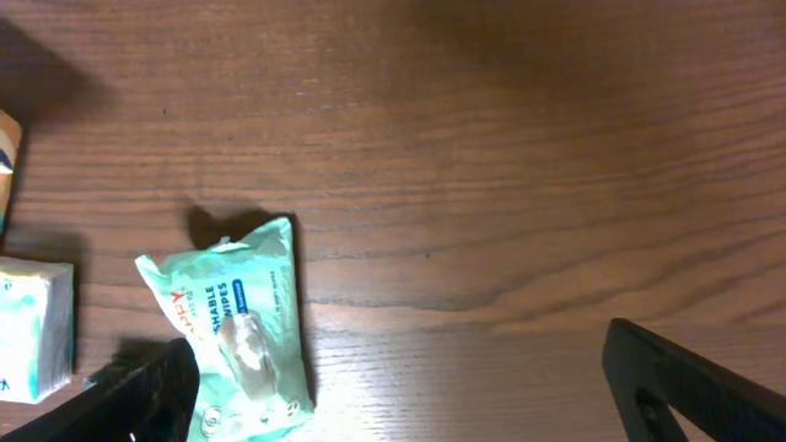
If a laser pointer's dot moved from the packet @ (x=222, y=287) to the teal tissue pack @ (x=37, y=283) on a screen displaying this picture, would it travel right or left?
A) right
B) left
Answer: B
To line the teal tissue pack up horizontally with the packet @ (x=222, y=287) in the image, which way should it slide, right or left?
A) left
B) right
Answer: B
